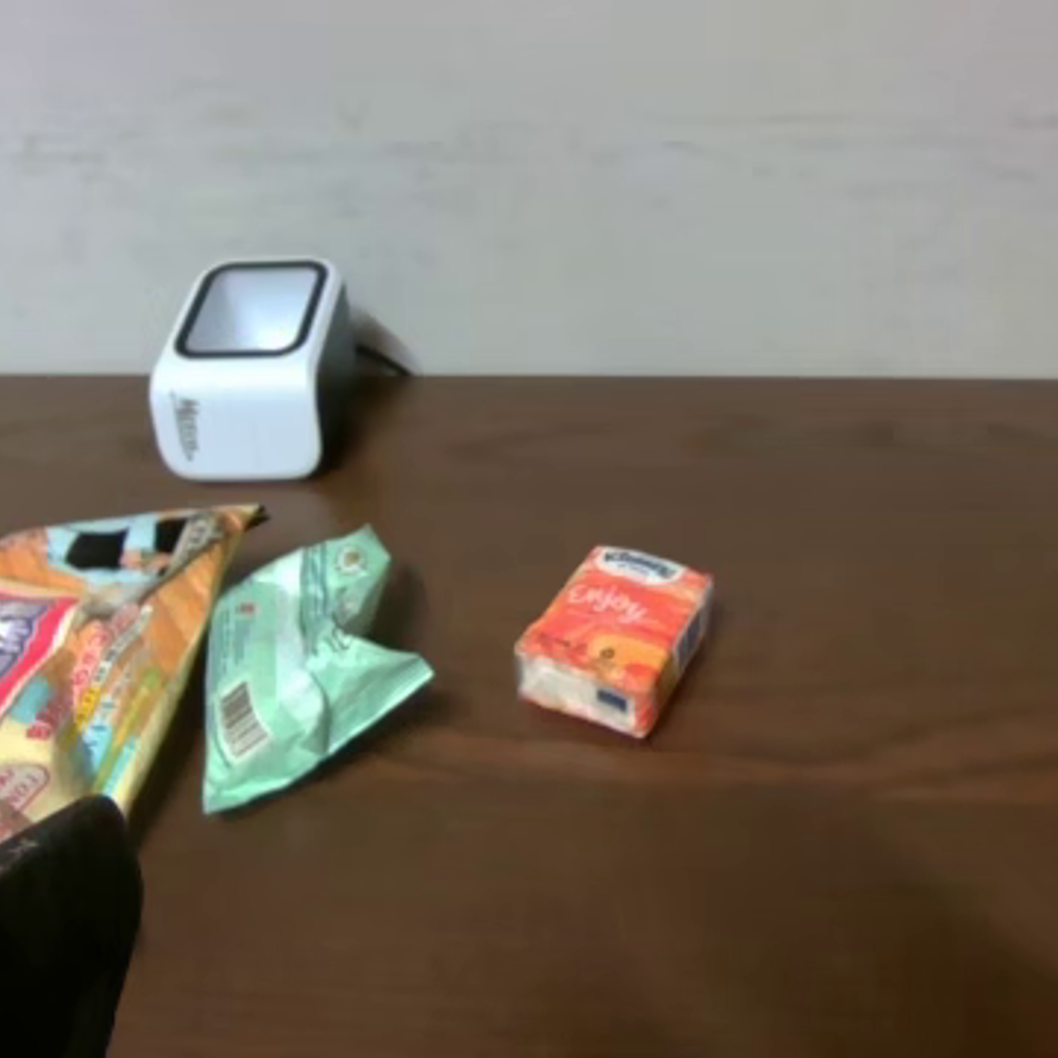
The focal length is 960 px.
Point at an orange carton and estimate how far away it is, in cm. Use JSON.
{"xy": [606, 648], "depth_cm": 33.0}
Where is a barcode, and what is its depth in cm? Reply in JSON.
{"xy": [242, 733], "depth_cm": 30.9}
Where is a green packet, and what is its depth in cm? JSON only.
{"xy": [307, 680], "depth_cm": 31.1}
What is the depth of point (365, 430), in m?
0.555
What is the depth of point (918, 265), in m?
0.560
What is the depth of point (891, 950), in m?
0.262
